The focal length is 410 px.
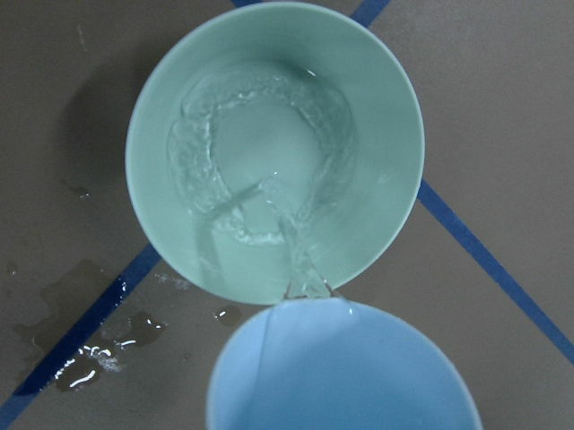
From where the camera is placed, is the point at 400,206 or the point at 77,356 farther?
the point at 77,356

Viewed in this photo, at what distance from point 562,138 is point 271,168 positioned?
17.9 cm

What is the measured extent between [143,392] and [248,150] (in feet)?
0.479

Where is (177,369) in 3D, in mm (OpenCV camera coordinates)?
(-61, 86, 229)

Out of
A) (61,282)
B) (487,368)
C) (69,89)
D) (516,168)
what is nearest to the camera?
(69,89)

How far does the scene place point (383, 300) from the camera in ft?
0.812

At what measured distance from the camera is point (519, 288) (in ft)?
0.895

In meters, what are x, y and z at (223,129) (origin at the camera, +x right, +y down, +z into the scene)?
(-0.029, -0.039, 0.191)

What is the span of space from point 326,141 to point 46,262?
14.5cm

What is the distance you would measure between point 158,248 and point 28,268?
0.270 ft

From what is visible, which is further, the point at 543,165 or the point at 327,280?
the point at 543,165

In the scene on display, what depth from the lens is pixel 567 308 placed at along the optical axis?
292 millimetres

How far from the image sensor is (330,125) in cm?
20.1

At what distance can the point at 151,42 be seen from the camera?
0.582ft

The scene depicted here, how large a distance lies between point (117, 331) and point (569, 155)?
0.917ft

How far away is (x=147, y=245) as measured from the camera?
203 millimetres

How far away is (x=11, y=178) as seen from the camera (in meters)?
0.179

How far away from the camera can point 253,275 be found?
0.192 m

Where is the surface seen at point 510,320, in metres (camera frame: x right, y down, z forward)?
(0.151, 0.072, 0.279)

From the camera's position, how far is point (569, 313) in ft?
0.965

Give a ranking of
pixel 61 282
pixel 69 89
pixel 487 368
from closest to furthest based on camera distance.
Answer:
pixel 69 89, pixel 61 282, pixel 487 368

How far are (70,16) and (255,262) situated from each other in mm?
131
